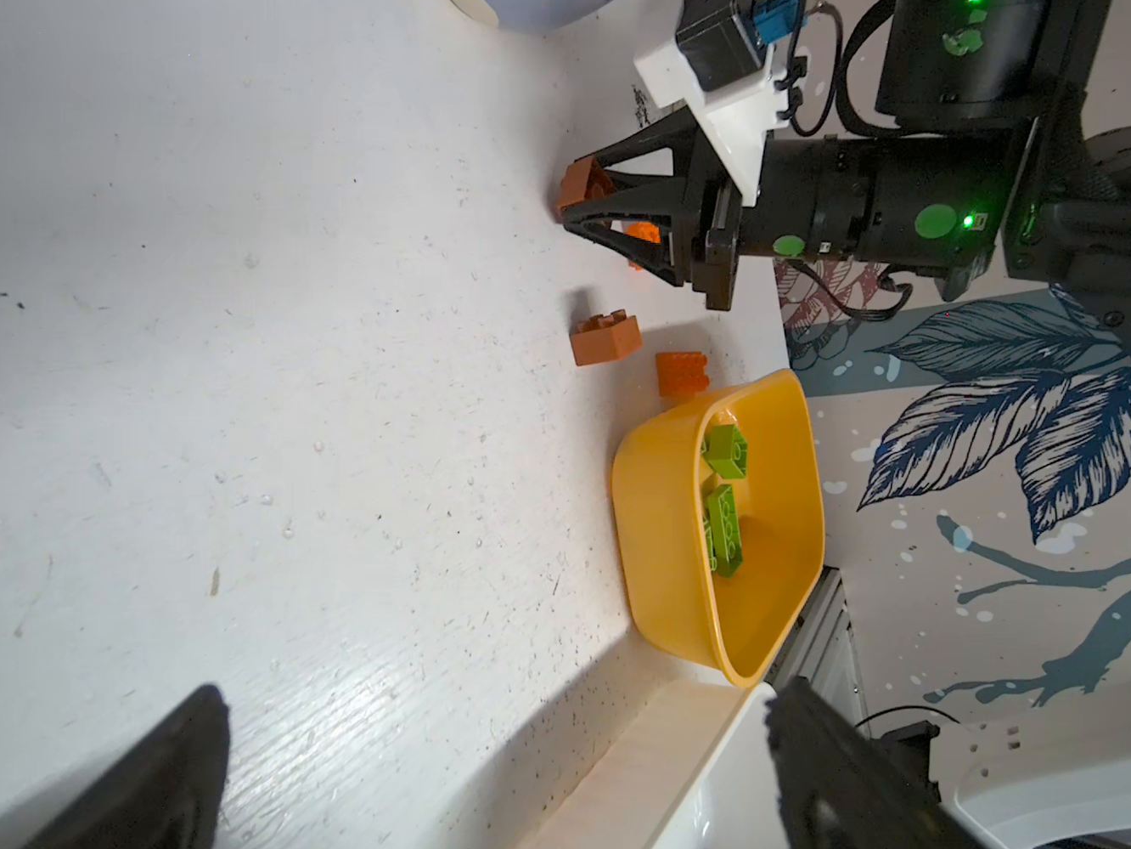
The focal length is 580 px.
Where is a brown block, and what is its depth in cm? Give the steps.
Position in the image: (605, 339)
Opposite edges: (571, 347), (638, 330)
Apparent span = sqrt((638 - 571)^2 + (347 - 330)^2) = 69 px
Physical span ≈ 4.3 cm
Depth = focal length * physical span / apparent span = 580 * 4.3 / 69 = 36.1 cm
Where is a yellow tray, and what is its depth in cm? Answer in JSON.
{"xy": [662, 491], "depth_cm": 33.7}
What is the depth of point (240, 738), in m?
0.194
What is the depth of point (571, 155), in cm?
38.2
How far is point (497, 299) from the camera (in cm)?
31.3
